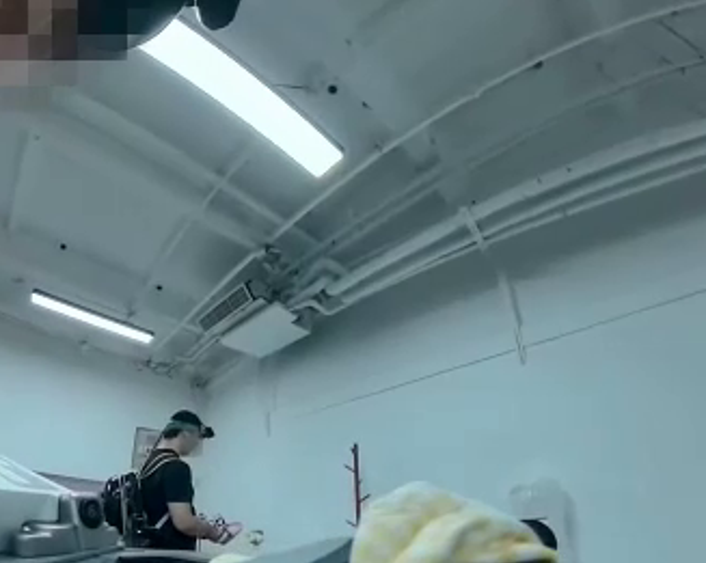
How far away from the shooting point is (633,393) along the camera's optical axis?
119.3cm

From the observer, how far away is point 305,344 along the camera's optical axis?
3222 millimetres

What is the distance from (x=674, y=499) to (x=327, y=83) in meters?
2.948

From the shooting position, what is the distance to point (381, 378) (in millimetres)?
2355

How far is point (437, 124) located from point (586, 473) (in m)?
2.329

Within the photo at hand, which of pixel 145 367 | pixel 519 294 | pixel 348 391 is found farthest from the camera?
pixel 145 367

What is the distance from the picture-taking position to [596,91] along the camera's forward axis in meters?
1.588

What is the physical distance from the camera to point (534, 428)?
57.10 inches

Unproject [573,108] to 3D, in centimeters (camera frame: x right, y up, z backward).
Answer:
(124.8, 110.9, -167.7)

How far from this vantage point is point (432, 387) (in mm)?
2022

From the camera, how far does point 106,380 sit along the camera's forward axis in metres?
3.429

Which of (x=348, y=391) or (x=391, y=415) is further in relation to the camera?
(x=348, y=391)

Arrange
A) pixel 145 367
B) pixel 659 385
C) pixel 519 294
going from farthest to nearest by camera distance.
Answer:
1. pixel 145 367
2. pixel 519 294
3. pixel 659 385

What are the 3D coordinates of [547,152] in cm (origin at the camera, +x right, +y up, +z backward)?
(137.7, 102.5, -218.0)

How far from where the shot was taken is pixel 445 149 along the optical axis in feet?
7.538

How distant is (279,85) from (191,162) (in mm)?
781

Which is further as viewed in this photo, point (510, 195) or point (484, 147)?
point (484, 147)

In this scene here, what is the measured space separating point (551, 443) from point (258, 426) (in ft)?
9.303

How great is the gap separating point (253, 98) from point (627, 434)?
229.3 cm

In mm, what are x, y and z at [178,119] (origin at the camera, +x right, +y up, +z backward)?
(-1168, 1124, -2104)

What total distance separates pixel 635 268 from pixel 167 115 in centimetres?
303.9

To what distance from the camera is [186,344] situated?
12.447 ft
